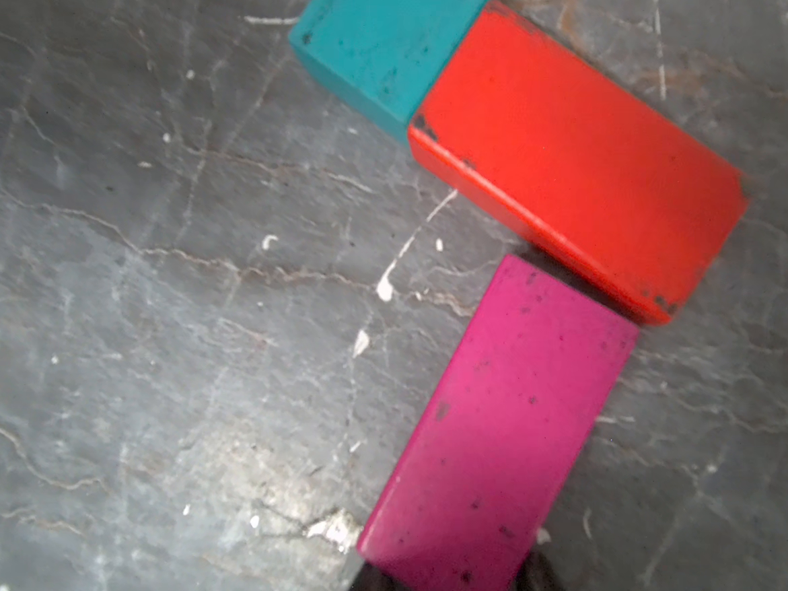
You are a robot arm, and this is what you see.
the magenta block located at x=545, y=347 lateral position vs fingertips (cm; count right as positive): 1.5
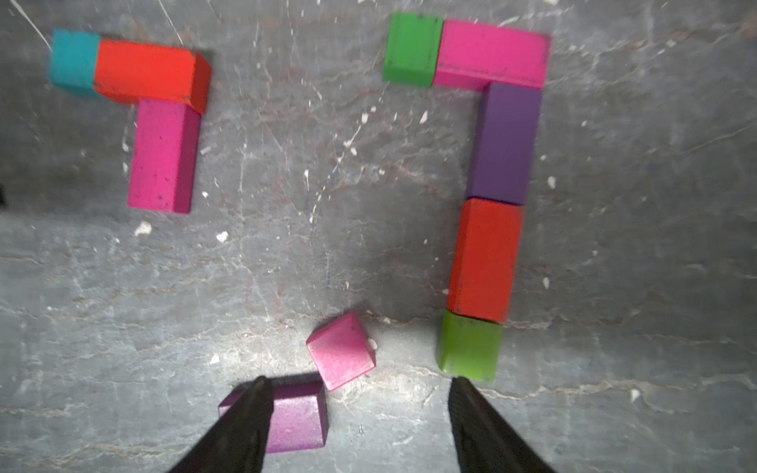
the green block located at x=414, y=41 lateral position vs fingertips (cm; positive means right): 2.6
